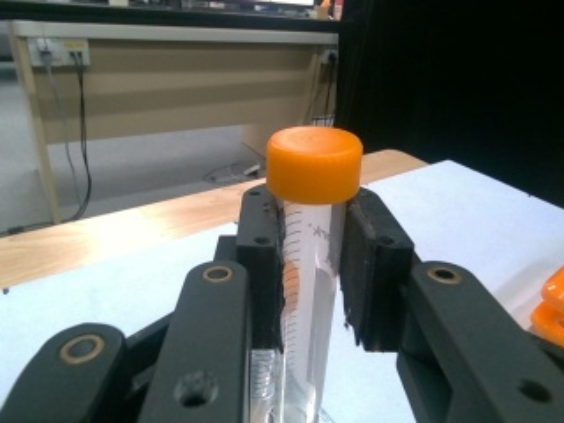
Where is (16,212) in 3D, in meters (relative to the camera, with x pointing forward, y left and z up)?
(1.500, 1.076, -0.004)

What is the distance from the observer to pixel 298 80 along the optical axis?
1782mm

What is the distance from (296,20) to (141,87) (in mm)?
608

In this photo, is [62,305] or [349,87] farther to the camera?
[349,87]

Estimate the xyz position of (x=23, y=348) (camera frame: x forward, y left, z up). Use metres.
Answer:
(0.233, 0.163, -0.086)

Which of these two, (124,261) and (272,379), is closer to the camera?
(272,379)

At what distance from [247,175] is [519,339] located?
1966 mm

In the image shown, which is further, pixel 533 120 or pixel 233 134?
pixel 233 134

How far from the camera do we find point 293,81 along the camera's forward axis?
1.77 meters

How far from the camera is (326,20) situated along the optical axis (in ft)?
4.52

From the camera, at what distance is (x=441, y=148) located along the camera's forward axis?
1.31 meters

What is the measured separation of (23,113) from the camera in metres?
2.49

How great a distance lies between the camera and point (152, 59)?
1362mm

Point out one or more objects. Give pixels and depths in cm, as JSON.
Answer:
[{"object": "orange-capped centrifuge tube", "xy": [312, 265], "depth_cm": 9.2}]

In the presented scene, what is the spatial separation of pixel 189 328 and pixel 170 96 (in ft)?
5.10

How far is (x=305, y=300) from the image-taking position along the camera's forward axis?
9.4 cm

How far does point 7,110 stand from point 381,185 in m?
2.92

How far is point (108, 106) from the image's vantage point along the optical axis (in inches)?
53.56
